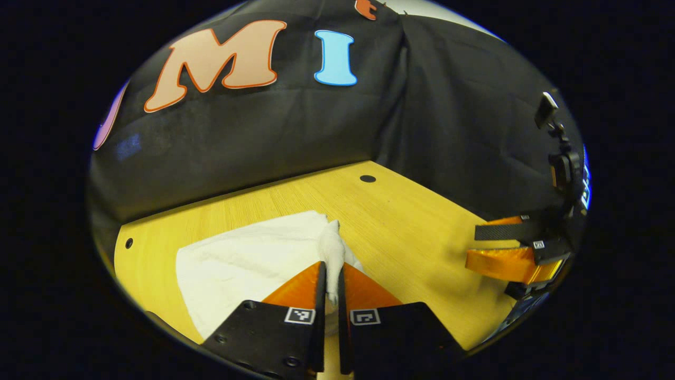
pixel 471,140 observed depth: 564mm
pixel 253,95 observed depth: 314mm
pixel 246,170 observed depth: 412mm
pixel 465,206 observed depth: 682mm
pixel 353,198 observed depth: 453mm
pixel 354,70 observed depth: 445mm
